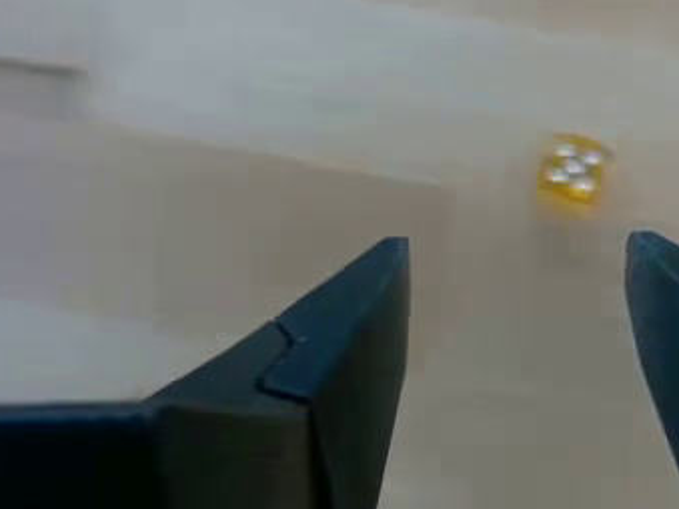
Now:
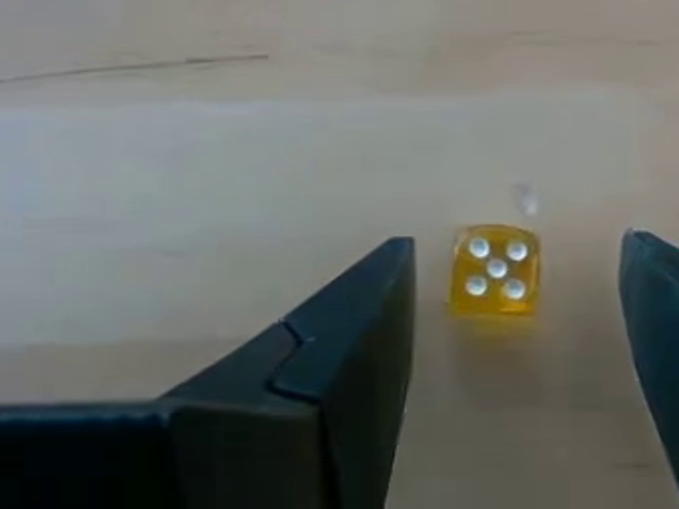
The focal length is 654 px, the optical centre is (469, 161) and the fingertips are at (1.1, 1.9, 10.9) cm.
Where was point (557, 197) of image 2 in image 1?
[626, 129]
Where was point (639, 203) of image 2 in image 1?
out of view
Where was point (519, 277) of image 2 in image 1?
[590, 176]
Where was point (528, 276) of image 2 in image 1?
[597, 176]
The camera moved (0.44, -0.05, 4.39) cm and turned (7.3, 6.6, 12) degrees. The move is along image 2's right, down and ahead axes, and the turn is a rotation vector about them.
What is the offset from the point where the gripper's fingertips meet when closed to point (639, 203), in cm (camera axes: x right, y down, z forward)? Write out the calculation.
In image 1: out of view, so can't triangulate
Depth by eye ≈ 12.3 cm
Right of the camera = (x - centre x) * depth / focal length = (639 - 469) * 12.3 / 654 = 3.2 cm
Down from the camera = (y - centre y) * depth / focal length = (203 - 161) * 12.3 / 654 = 0.8 cm
From the fingertips = (right, down, depth) - fingertips = (3.2, 0.8, 12.3) - (1.1, 1.9, 10.9) = (2.1, -1.1, 1.4) cm
Would the fingertips close on that exact spot? no
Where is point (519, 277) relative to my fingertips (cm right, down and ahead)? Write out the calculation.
In image 1: (590, 176)
Lens distortion: small
Corrected for the turn = (590, 176) rotated by (-7.3, -6.6, -12) degrees = (524, 241)
Disparity in y = 241 - 277 = -36 px
Pixels from centre = 241 - 161 = 80 px
Depth = (focal length * move down - pixels from centre * move ahead) / disparity = (654 * (-0.05) - 80 * 4.39) / (-36) = (-32.7 - 351.2) / (-36) = -383.9 / (-36) = 10.7 cm
Right of the camera = (x - centre x) * depth / focal length = (519 - 469) * 10.7 / 654 = 0.8 cm
Down from the camera = (y - centre y) * depth / focal length = (277 - 161) * 10.7 / 654 = 1.9 cm
From the fingertips = (right, down, depth) - fingertips = (0.8, 1.9, 10.7) - (1.1, 1.9, 10.9) = (-0.3, 0.0, -0.2) cm
Would the fingertips close on that exact spot? yes
